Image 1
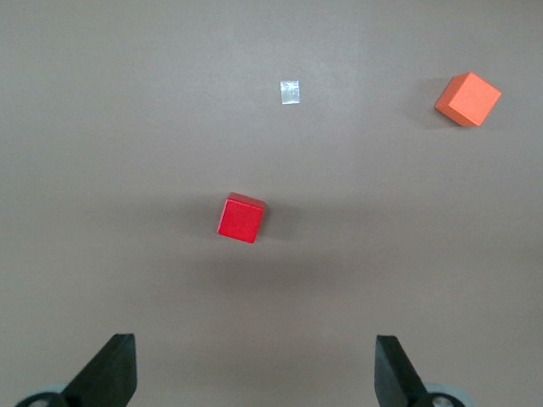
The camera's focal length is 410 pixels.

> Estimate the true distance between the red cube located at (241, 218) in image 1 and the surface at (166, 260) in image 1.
Roughly 14.3 cm.
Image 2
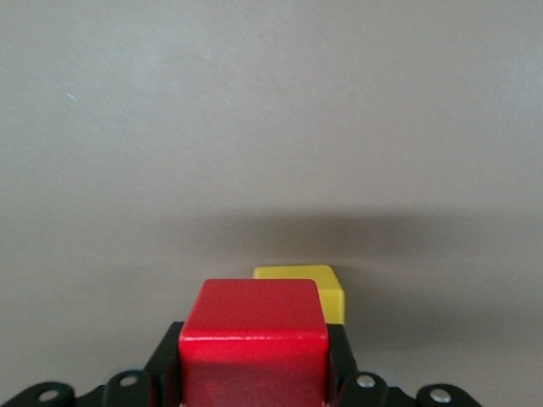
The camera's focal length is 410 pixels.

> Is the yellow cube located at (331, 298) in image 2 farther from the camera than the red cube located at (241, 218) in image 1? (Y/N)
N.
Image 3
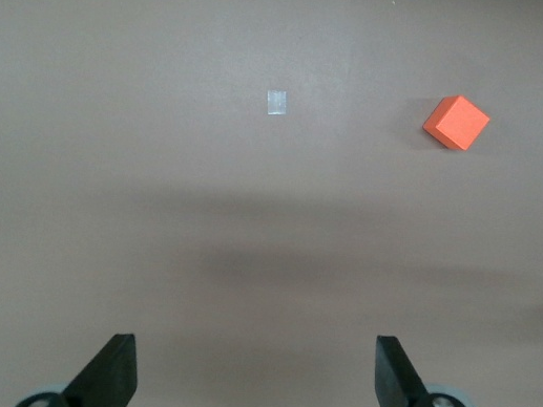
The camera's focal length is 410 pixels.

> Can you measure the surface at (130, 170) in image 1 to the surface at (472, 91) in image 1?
Roughly 45.7 cm.
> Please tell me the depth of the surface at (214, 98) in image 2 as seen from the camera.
Roughly 25.5 cm.
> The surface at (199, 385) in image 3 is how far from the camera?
Roughly 60.9 cm.
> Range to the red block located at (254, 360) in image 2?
Roughly 13.4 cm.
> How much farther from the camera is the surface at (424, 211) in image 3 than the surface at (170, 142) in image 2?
29.7 cm.
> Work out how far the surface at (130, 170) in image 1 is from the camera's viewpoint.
Roughly 56.2 cm.
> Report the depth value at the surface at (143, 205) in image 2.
Roughly 26.5 cm.
